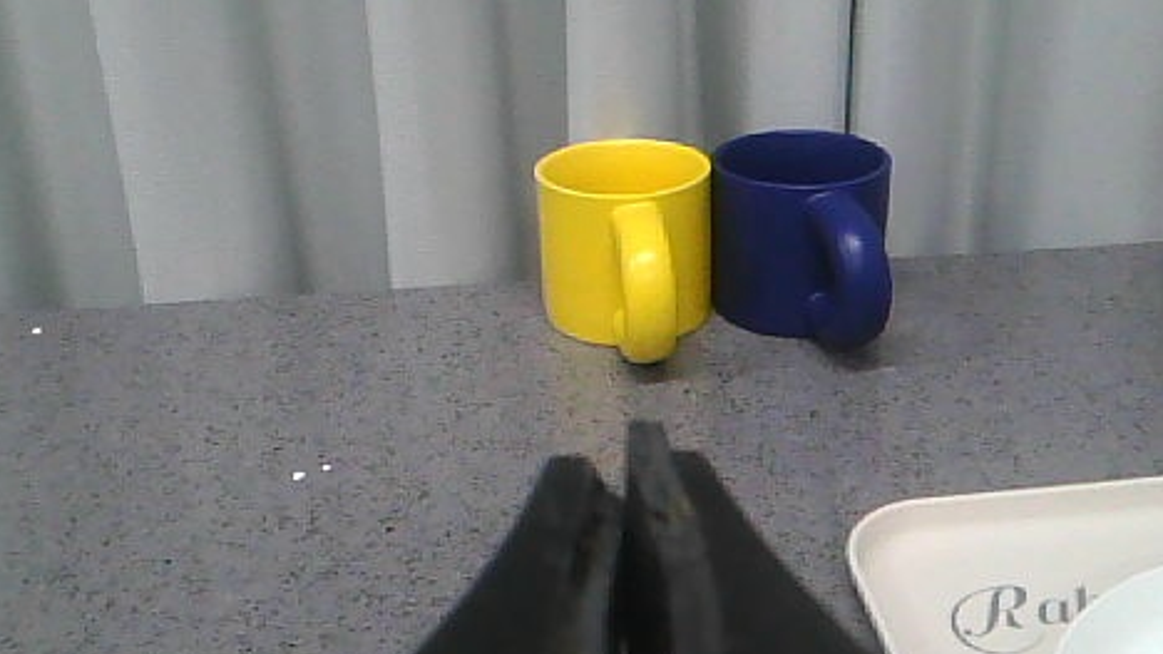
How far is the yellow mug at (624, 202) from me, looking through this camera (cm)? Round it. I'd say 57 cm.
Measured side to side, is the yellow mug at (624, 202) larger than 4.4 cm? Yes.
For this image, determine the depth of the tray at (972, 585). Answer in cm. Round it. Its depth is about 42 cm.
